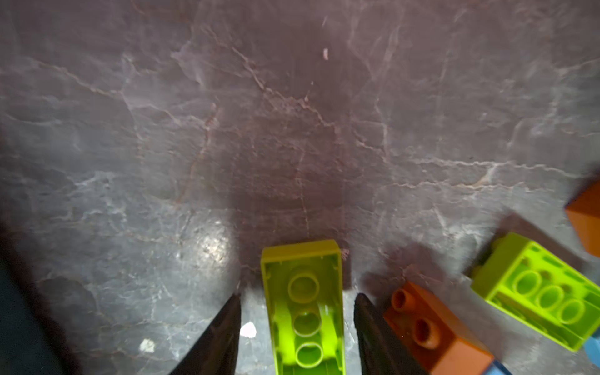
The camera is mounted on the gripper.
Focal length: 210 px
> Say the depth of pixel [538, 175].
3.9 inches
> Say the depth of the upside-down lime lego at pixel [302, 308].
3.5 inches
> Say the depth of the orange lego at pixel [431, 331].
3.2 inches
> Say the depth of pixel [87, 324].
3.8 inches
